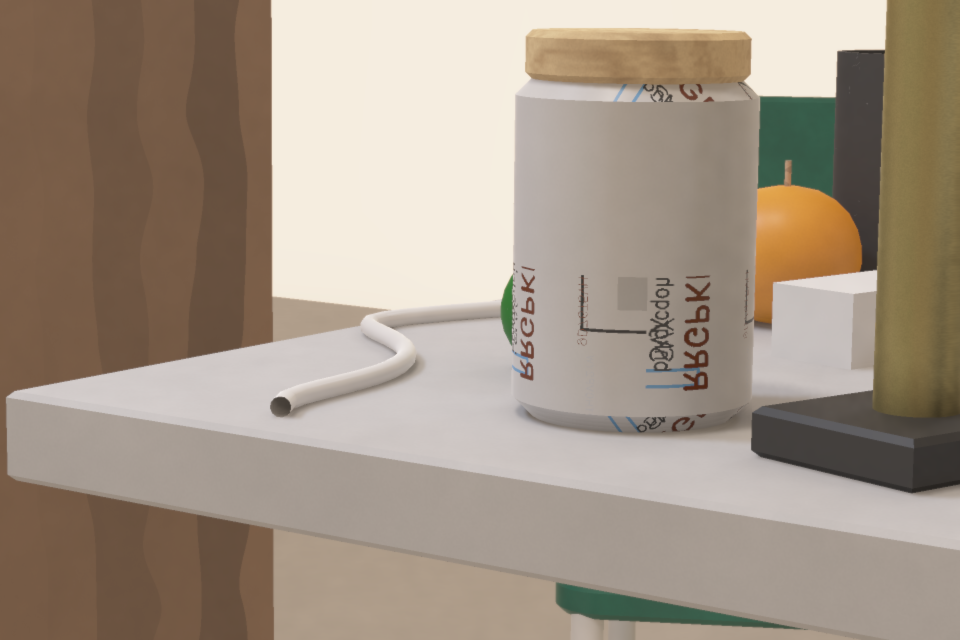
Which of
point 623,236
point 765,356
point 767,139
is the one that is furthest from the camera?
point 767,139

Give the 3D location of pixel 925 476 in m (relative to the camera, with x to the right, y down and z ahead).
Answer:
(0.120, 0.042, 0.628)

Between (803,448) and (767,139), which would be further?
(767,139)

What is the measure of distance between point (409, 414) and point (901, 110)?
186mm

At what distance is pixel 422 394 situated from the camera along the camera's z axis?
30.23 inches

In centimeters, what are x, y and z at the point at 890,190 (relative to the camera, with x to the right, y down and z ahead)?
(11.5, -3.6, 65.3)

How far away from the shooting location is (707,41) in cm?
69.2

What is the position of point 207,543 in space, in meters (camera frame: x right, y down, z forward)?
(-0.160, 0.131, 1.365)

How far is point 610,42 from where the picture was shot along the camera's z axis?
2.259 feet

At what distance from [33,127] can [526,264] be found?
57.0cm

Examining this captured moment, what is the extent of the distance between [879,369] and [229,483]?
0.657 feet

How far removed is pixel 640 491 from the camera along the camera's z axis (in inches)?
24.76

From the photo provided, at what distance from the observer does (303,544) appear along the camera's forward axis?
396.3cm

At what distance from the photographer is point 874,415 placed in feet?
2.161

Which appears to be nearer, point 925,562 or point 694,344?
point 925,562

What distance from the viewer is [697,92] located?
27.27 inches

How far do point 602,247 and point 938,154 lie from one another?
0.348ft

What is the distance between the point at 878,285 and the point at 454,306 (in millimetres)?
292

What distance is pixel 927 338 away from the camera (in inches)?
25.70

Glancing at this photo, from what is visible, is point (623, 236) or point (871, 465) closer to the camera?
point (871, 465)

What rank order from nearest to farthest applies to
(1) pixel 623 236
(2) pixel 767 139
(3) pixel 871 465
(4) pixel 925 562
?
(4) pixel 925 562
(3) pixel 871 465
(1) pixel 623 236
(2) pixel 767 139

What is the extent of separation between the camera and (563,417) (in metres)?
0.711

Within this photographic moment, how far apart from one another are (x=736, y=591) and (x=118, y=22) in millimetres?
741
